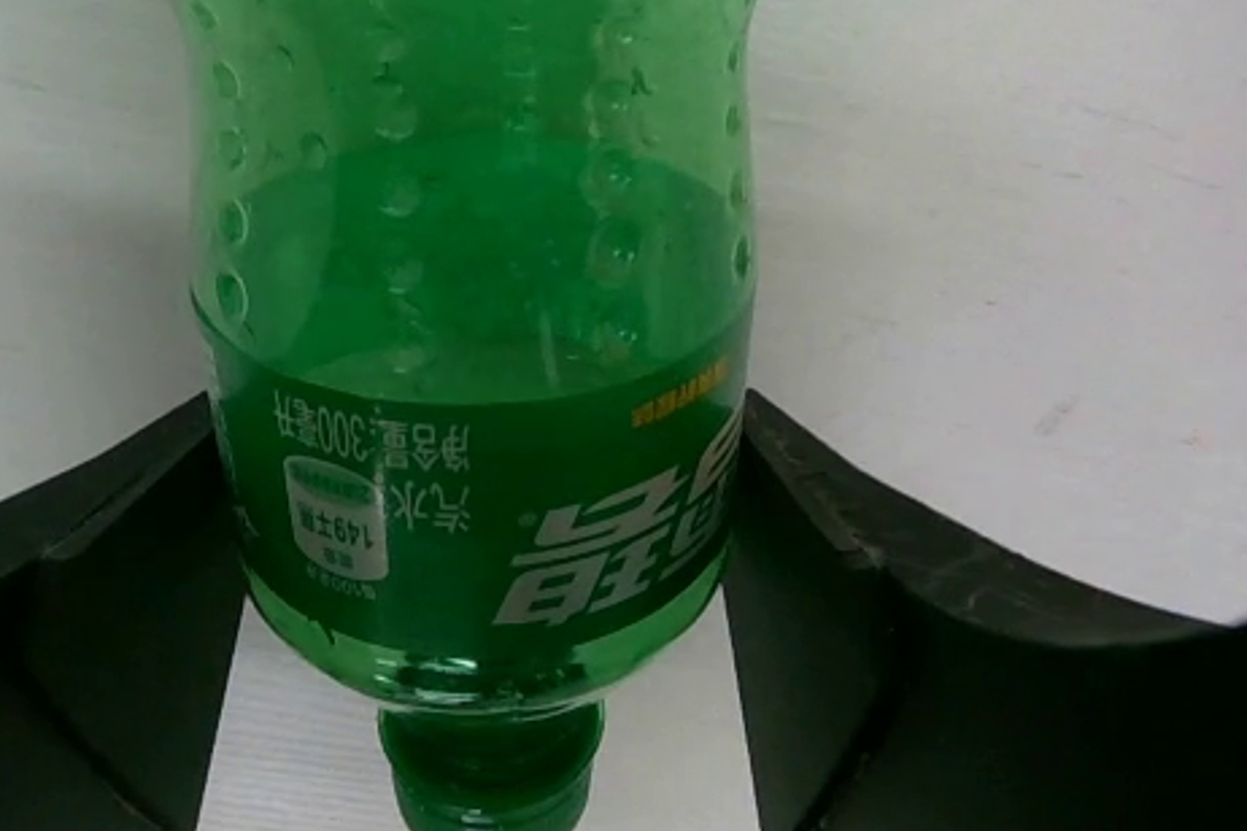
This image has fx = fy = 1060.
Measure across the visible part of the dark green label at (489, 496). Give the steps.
True span: about 5.2 cm
Edge pixels: (240, 516), (730, 478)
Span in pixels = sqrt((730 - 240)^2 + (516 - 478)^2) = 491 px
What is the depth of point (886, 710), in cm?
7.1
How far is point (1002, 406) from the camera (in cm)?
17.3
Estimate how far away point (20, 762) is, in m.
0.08
